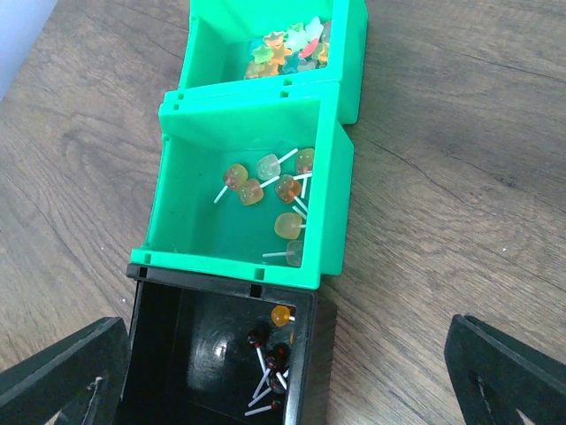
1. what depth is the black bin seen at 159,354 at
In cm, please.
Roughly 29.2 centimetres.
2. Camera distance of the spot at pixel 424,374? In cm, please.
Its depth is about 22.0 centimetres.
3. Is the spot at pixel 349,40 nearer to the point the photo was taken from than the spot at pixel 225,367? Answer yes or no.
yes
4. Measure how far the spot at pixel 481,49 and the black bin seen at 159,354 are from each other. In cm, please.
Estimated: 34.8 centimetres.
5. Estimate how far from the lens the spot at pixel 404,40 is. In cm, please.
It's 27.5 centimetres away.
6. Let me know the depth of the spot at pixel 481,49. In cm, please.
Close to 24.8 centimetres.
